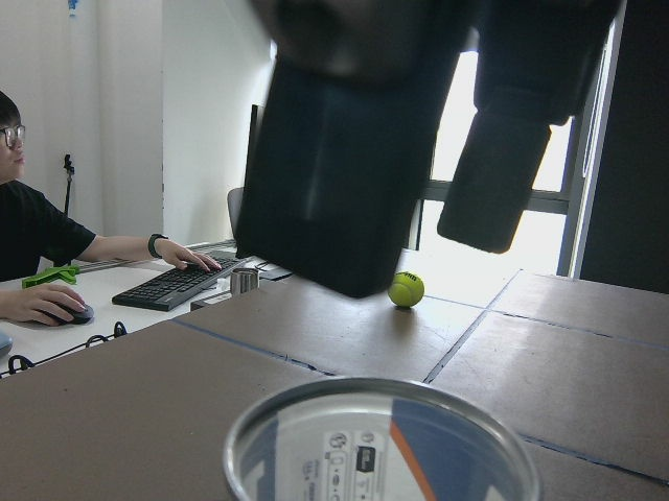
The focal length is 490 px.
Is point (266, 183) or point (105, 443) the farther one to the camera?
point (105, 443)

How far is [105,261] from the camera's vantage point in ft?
4.753

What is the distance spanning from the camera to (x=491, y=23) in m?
0.144

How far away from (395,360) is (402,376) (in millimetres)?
46

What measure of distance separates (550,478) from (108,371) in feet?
1.607

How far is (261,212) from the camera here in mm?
139

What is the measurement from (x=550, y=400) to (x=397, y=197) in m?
0.551

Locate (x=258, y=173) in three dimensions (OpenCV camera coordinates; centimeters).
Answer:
(-2.2, -2.2, 13.7)

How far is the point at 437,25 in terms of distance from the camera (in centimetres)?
11.1

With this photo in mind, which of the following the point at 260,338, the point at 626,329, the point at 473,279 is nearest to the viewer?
the point at 260,338

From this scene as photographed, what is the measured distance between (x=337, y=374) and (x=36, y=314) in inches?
26.23

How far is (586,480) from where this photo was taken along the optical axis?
43.8 cm

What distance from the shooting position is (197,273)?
51.27 inches

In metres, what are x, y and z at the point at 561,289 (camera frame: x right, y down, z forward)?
(0.504, 0.081, 1.080)

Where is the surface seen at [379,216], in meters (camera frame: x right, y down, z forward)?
(0.012, -0.010, 0.126)

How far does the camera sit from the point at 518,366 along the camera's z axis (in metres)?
0.669

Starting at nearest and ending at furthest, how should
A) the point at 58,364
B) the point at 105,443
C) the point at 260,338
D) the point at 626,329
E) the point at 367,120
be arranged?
the point at 367,120 → the point at 105,443 → the point at 58,364 → the point at 260,338 → the point at 626,329

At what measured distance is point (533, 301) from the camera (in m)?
0.984

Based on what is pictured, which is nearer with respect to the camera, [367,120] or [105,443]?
[367,120]

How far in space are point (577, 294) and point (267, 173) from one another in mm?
1069

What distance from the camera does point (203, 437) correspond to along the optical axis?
46.4 centimetres

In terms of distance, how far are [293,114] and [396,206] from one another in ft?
0.121

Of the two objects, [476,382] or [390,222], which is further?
[476,382]
